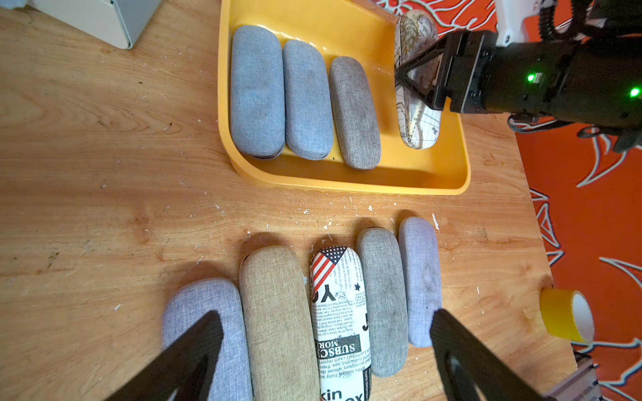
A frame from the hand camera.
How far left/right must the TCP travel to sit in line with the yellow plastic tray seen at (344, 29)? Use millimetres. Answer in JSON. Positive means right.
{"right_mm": 31}

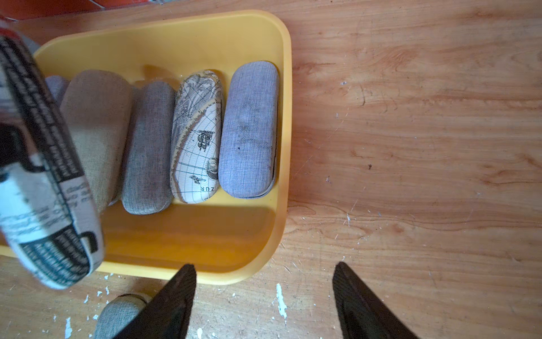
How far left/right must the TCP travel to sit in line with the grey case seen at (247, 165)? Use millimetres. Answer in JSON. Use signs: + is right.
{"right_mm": -21}

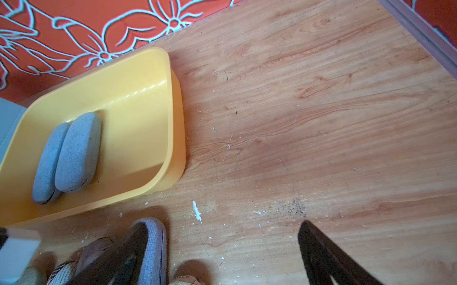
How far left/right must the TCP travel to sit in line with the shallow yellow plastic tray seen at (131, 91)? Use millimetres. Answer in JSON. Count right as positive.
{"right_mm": -213}

